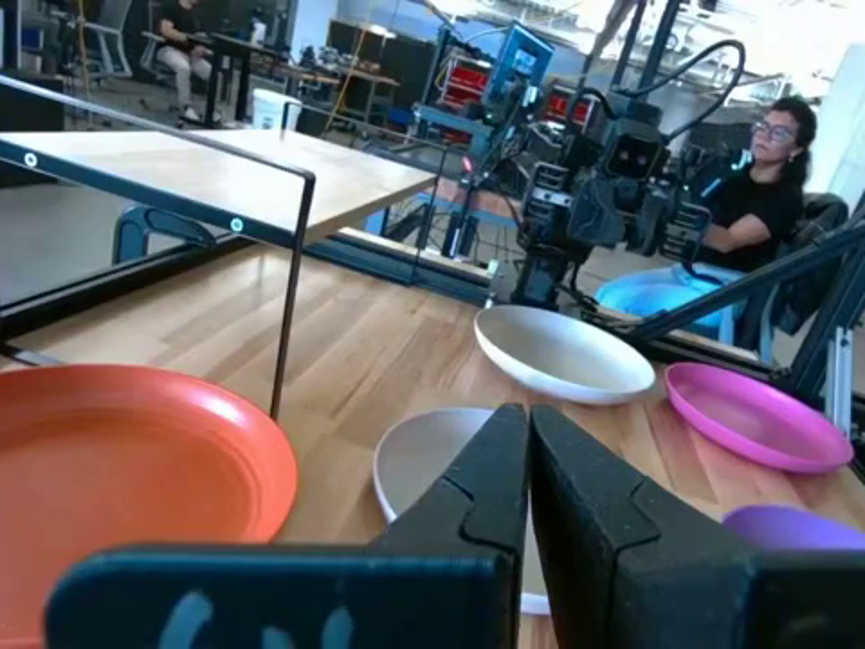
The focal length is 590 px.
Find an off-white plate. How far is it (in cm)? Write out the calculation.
Pixel: (554, 352)
Edge pixels: (474, 327), (650, 386)
Apparent size = √((650 − 474)² + (386 − 327)²) = 186 px
True size ≈ 19.4 cm
Depth = focal length × true size ÷ apparent size = 590 × 19.4 ÷ 186 = 61.5 cm
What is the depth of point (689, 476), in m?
0.50
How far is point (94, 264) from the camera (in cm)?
258.9
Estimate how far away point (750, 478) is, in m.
0.53
